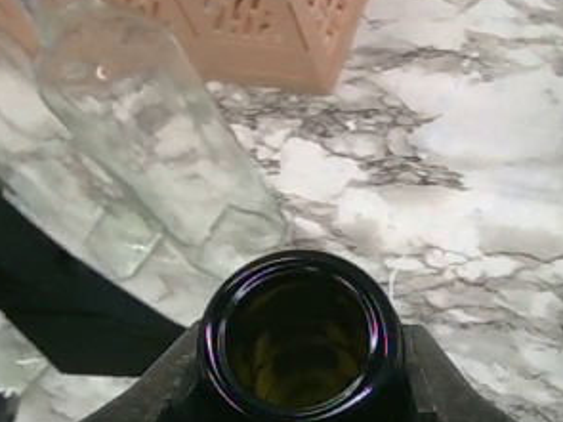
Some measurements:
[request] Where along the depth axis is the spot at x=145, y=88, counting from the camera? [m] Roughly is fine. Digits only.
[reply] 0.37
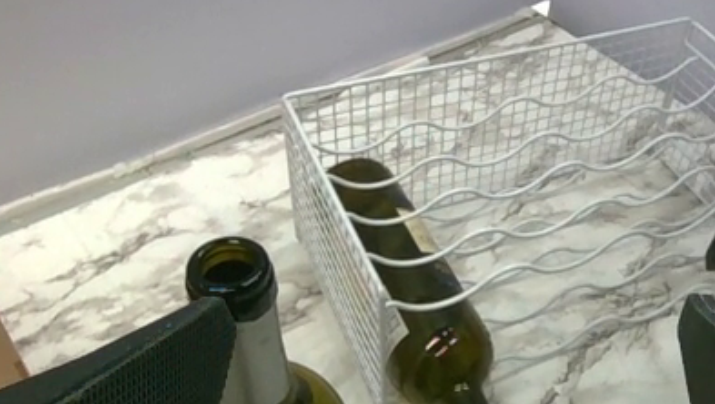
[request] Where along the depth axis is the spot at x=226, y=326, counting from the camera? [m] Roughly is fine. Digits only.
[reply] 0.15
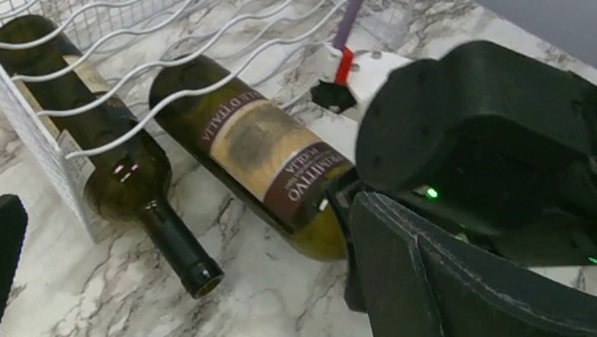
[request] Where along the depth axis is the spot at x=212, y=213, counting from the camera? [m] Roughly is fine. Digits only.
[reply] 0.50
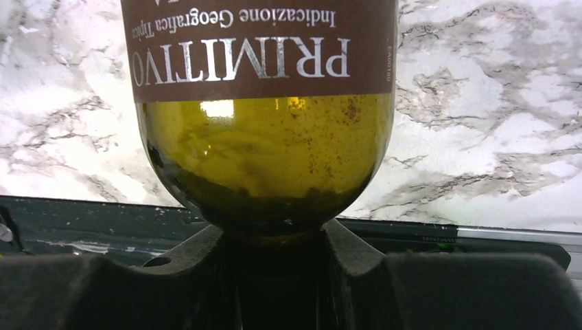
[request] Where along the depth axis is the spot at x=195, y=46, counting from the camera? [m] Roughly is fine. Digits only.
[reply] 0.07
